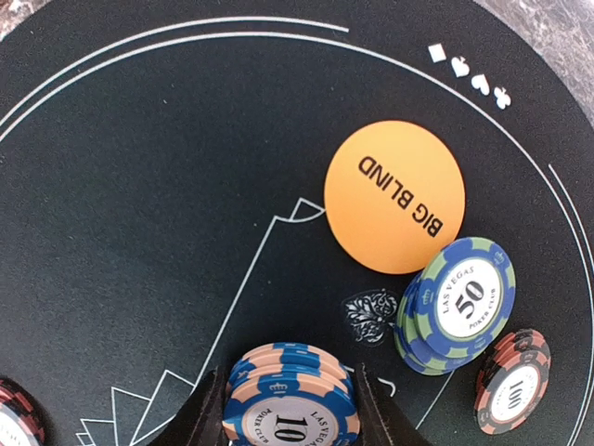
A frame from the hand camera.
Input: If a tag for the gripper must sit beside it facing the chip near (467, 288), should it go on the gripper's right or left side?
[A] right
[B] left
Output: A
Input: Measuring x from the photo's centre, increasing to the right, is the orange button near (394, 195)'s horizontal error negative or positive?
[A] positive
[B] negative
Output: A
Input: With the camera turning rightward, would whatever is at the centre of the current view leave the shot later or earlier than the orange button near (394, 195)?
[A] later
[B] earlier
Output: B
